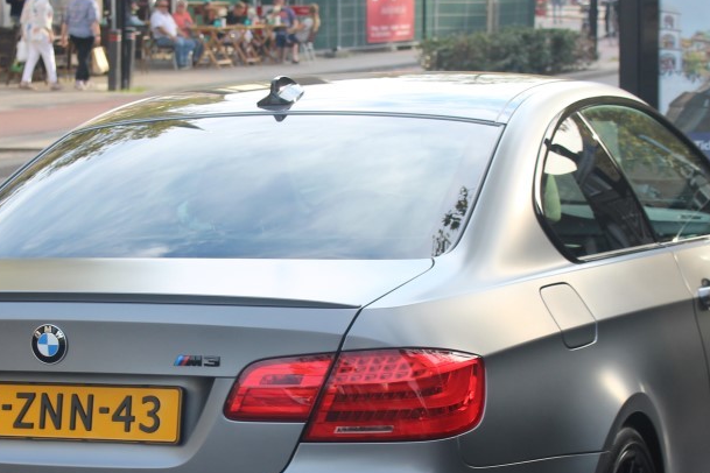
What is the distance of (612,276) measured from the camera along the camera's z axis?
490 cm

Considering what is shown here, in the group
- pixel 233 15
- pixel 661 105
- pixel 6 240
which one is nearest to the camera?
pixel 6 240

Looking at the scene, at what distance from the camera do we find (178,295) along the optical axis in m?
4.12

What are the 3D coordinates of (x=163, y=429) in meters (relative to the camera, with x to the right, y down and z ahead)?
(-0.40, 0.41, 4.02)

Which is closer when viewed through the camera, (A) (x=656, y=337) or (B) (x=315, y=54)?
(A) (x=656, y=337)

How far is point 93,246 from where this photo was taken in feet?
15.3

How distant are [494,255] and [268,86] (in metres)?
1.31

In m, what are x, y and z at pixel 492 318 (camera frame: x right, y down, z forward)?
(0.30, 0.18, 4.24)

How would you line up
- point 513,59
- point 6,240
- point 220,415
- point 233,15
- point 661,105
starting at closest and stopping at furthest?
point 220,415 → point 6,240 → point 661,105 → point 513,59 → point 233,15

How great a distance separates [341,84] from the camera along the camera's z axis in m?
5.65

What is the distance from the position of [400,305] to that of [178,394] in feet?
1.66

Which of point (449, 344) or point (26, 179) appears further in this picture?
point (26, 179)

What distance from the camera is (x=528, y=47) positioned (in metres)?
35.1

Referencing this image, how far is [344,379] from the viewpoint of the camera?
3.96m

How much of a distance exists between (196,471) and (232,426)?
0.40ft

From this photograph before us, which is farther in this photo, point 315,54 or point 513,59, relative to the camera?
point 315,54

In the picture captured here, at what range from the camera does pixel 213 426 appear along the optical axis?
3.98 meters

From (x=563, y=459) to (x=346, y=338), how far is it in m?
0.64

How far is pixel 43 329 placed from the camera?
411cm

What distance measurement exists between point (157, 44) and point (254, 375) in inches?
1417

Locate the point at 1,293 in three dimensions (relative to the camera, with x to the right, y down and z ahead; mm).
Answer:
(-786, 125, 4246)

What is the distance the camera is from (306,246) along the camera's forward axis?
4517mm

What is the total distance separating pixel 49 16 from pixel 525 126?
27762mm
